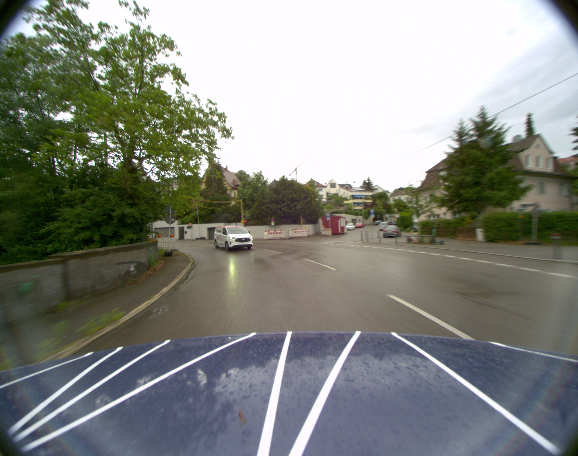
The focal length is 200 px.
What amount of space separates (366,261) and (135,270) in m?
8.79

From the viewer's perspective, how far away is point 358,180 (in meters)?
29.5

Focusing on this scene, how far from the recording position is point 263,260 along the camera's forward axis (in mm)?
11151

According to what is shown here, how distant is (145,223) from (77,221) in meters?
3.02

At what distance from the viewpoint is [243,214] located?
3011 cm

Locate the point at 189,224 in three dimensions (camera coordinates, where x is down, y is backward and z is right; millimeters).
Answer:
(-902, -35124, -17364)

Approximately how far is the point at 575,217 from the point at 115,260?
26.2 m

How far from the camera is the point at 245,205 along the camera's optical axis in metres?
34.1

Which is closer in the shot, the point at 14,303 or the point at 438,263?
the point at 14,303

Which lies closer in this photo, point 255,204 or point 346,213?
point 255,204

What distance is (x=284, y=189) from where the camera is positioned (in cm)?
2986

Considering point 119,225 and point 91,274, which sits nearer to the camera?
point 91,274

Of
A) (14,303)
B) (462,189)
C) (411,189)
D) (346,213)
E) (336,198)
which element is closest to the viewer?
(14,303)

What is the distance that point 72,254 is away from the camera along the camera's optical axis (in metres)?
11.4

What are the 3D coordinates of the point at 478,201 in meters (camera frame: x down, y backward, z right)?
(-2.79, -19.71, 18.29)

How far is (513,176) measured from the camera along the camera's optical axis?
18.7 m

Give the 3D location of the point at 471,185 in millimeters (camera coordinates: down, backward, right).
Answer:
(-4385, -19790, 17686)

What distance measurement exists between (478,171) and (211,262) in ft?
82.1

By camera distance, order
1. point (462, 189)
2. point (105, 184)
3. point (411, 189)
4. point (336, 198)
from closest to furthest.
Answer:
1. point (105, 184)
2. point (411, 189)
3. point (462, 189)
4. point (336, 198)

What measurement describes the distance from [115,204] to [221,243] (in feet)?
24.5

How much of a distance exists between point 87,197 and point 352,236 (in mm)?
24474

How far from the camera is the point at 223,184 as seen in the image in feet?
139

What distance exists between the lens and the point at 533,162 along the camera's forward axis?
23.2 meters
